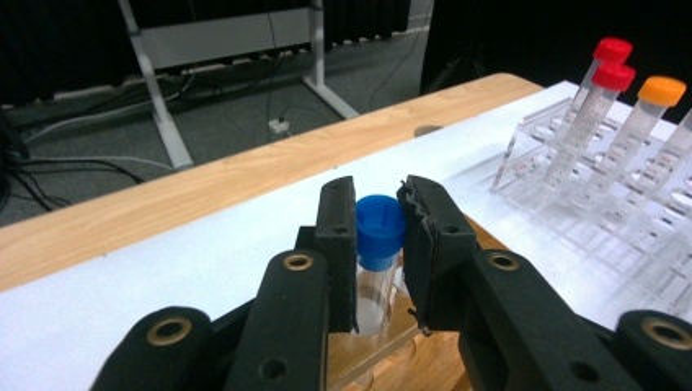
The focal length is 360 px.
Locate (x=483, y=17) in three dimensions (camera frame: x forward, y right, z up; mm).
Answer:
(1320, 517, 673)

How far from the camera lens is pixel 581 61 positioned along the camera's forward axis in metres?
1.02

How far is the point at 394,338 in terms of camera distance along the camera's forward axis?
11.8 cm

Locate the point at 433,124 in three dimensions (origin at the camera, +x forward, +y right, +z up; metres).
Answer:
(0.450, 0.111, 0.091)

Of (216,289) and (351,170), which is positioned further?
(351,170)

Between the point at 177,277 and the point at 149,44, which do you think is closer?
the point at 177,277

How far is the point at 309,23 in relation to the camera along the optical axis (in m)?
1.65

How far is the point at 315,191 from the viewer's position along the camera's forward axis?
0.32 meters

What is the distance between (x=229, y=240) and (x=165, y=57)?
4.719ft

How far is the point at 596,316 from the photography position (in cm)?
23.3

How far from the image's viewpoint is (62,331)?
213 mm

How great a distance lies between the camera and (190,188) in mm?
345

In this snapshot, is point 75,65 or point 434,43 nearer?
point 434,43

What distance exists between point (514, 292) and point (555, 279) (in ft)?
0.77

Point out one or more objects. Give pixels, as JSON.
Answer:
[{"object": "clear plastic rack", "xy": [531, 158]}]

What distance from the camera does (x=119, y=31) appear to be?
167.1cm

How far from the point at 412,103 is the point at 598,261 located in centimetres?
30.3

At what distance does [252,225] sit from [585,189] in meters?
0.26
